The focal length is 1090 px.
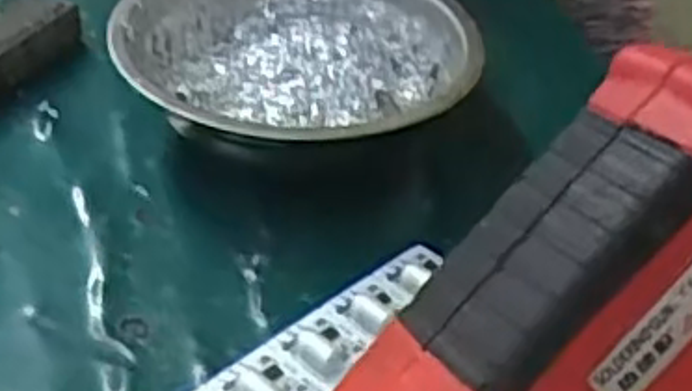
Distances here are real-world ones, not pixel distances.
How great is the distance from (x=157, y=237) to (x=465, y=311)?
0.215 metres

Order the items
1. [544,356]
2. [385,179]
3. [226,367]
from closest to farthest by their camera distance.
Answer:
[544,356]
[226,367]
[385,179]

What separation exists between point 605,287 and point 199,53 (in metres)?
0.297

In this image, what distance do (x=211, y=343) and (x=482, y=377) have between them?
0.180m

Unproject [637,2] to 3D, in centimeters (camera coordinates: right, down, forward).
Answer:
(50.1, -33.2, 188.5)

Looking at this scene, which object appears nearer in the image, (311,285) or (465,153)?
(311,285)

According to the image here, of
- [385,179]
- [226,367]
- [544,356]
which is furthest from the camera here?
[385,179]

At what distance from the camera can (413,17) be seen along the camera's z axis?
424 mm

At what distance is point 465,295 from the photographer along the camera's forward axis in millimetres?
158

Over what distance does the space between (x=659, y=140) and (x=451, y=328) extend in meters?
0.039

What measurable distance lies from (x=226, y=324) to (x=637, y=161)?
0.632ft

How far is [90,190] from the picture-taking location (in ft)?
1.228

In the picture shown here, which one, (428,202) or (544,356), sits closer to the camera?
(544,356)

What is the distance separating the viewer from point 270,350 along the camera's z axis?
0.315 meters

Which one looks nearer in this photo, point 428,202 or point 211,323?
point 211,323

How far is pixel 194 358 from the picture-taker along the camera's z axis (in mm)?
315

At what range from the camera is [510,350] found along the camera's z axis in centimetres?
15.0

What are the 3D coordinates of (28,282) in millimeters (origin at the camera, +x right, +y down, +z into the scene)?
(-98, 27, 336)

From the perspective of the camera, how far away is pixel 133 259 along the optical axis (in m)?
0.347

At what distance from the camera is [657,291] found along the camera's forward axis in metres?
0.153

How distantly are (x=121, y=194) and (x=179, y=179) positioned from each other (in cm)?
2.1

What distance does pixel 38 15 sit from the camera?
435 millimetres

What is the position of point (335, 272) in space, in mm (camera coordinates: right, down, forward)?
(-3, 24, 346)
